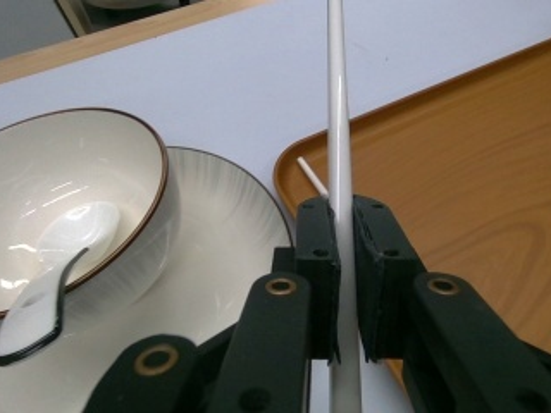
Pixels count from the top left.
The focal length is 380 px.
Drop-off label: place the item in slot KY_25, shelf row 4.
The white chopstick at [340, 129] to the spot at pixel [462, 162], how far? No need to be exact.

15 cm

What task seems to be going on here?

A gripper seems to be moving tableware, one piece at a time, on a table.

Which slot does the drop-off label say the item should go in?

The label says it should go in slot KY_25.

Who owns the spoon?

The photo doesn't show who owns the spoon, so I can't tell.

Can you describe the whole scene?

A dark gripper holds a long, thin white stick upright in the view above a pale tabletop. On the left, a white bowl with a brown rim and a spoon in it rests on a plate. On the right is a brown tray with a wood-grain look.

